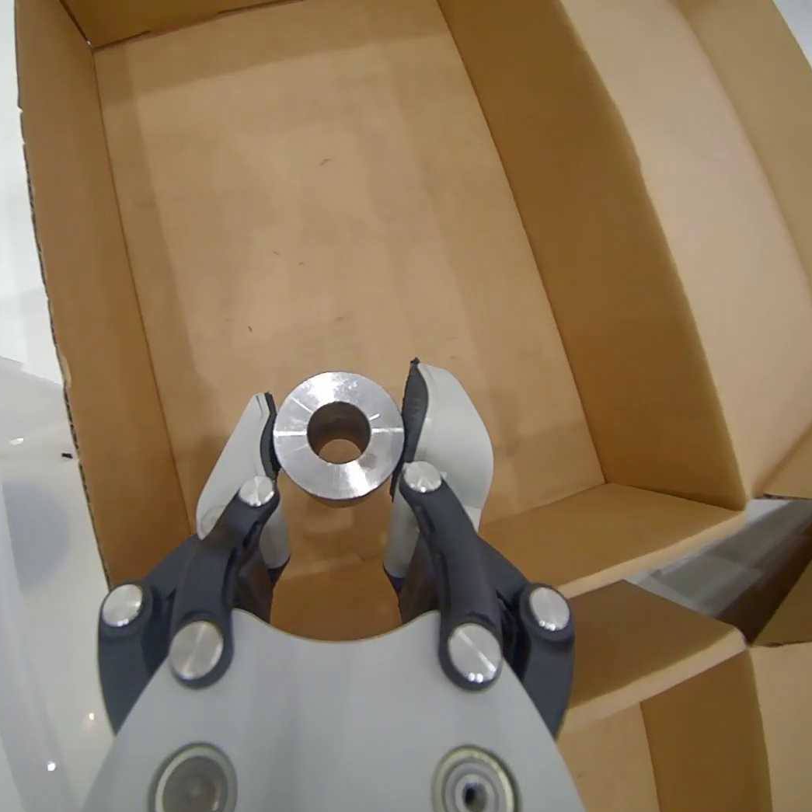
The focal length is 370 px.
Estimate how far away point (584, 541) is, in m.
0.134
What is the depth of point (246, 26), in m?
0.191
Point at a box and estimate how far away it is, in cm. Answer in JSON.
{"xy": [263, 197], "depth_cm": 18.5}
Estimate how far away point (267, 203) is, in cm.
18.5
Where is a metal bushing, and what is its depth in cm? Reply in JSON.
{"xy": [346, 397], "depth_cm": 11.1}
